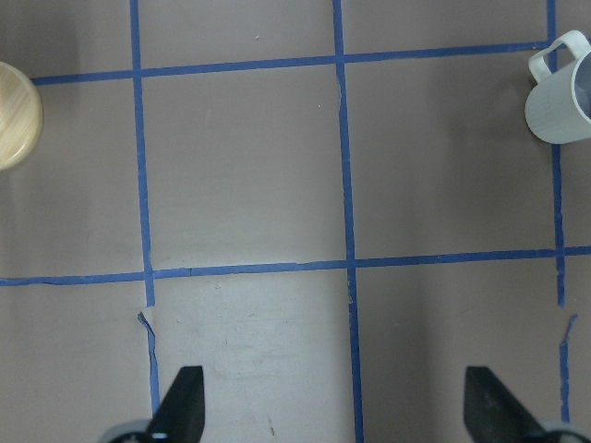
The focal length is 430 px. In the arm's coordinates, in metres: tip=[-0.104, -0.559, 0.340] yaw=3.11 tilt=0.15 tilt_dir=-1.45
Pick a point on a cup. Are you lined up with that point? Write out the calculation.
Cup: at (559, 101)
Where the gripper would land: (318, 283)
Offset right in the image ~ 0.238 m
Offset up in the image ~ 0.181 m
Image right, in the arm's axes = (cos(yaw), sin(yaw)) = (cos(3.11), sin(3.11)) = (-1.000, 0.032)
Image up, in the arm's axes = (-sin(yaw), cos(yaw)) = (-0.032, -1.000)
Move = offset right * image right + offset up * image up = 0.238 * (-1.000, 0.032) + 0.181 * (-0.032, -1.000) = (-0.244, -0.173) m
Target = tip + move = (-0.104, -0.559) + (-0.244, -0.173) = (-0.348, -0.732) m
Distance to move = sqrt((-0.244)**2 + (-0.173)**2) = 0.299 m
Lined up (within 0.02 m)? 0.299 >= 0.02, so no
